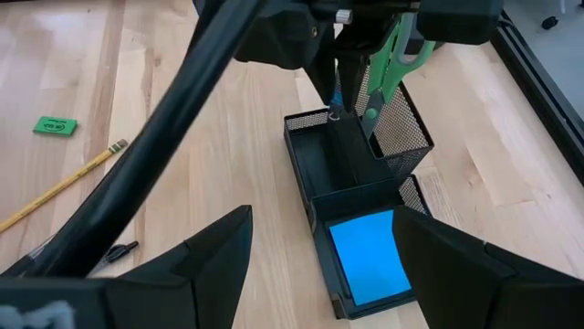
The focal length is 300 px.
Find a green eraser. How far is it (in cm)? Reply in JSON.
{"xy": [59, 126], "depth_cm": 34.4}
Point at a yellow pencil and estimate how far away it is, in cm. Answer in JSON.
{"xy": [114, 149], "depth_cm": 33.4}
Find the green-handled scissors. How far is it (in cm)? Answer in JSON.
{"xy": [390, 68], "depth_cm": 25.9}
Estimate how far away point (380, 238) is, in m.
0.291
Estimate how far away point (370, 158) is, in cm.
24.8
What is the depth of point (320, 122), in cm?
34.7
